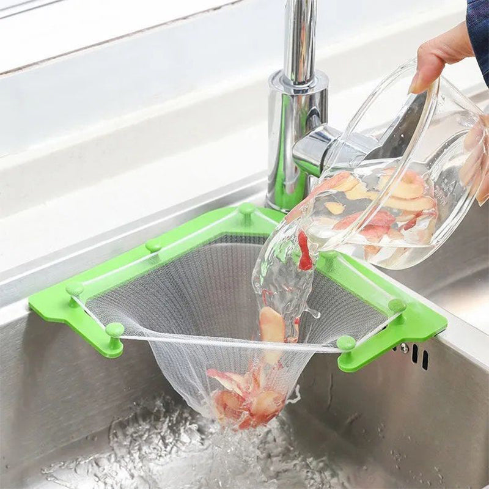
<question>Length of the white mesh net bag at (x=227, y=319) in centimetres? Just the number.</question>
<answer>19.6</answer>
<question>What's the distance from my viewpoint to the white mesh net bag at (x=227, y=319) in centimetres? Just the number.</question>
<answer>92.2</answer>
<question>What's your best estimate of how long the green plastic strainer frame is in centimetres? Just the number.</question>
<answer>25.7</answer>
